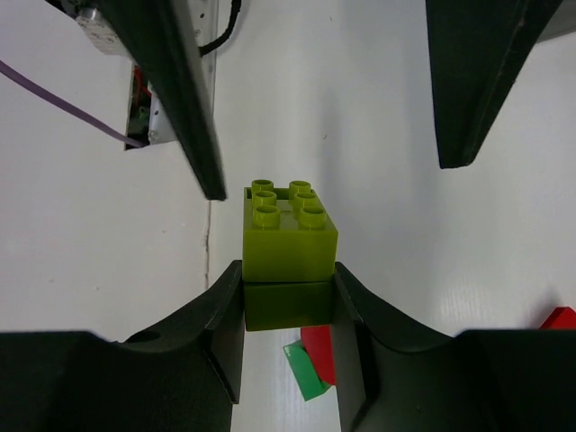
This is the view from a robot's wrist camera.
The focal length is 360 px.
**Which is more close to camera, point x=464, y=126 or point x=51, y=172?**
point x=464, y=126

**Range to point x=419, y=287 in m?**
0.302

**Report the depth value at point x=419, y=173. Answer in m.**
0.319

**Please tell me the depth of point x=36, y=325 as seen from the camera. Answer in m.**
0.455

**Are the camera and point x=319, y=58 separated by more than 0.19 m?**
Yep

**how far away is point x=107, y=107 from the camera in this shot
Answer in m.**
0.481

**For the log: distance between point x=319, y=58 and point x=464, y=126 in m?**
0.310

